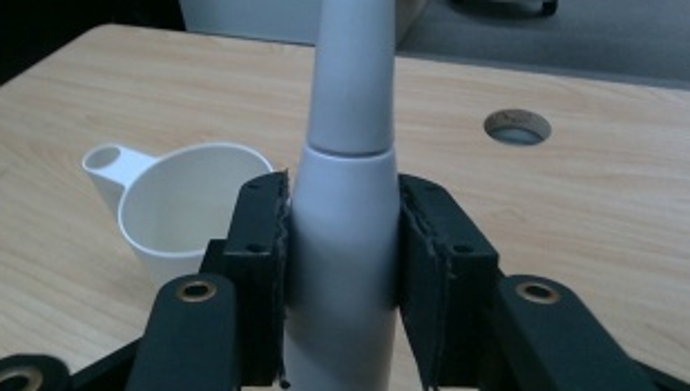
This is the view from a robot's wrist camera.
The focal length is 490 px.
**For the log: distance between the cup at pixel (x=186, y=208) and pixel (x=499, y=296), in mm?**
220 millimetres

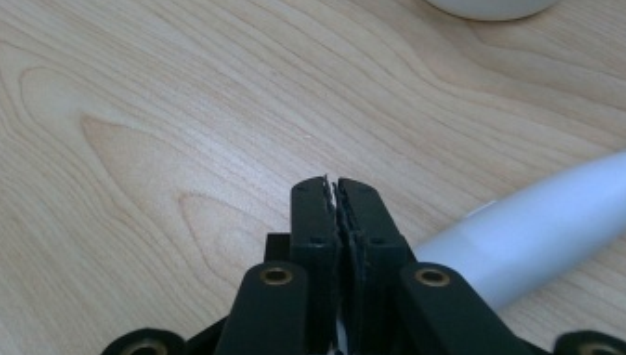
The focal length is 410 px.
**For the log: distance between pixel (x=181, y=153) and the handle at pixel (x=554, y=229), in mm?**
121 millimetres

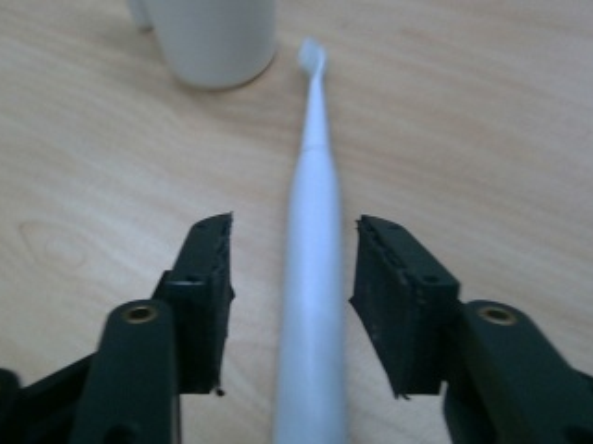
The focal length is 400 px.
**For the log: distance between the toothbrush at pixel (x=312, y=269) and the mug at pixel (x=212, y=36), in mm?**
132 millimetres

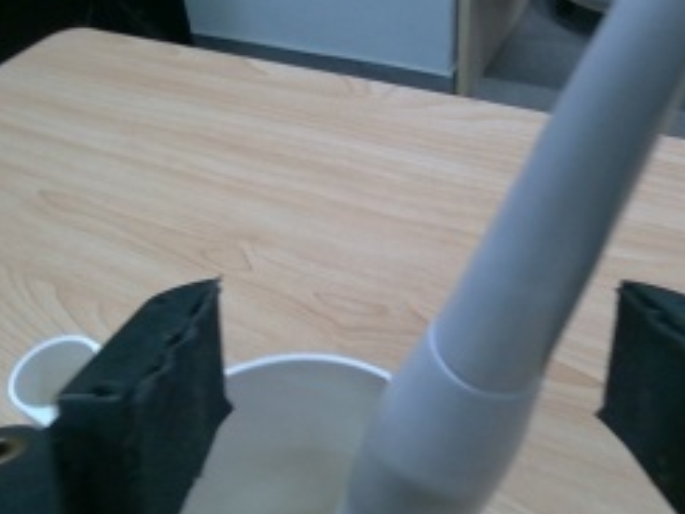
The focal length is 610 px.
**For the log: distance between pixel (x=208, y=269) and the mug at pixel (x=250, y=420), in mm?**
165 millimetres

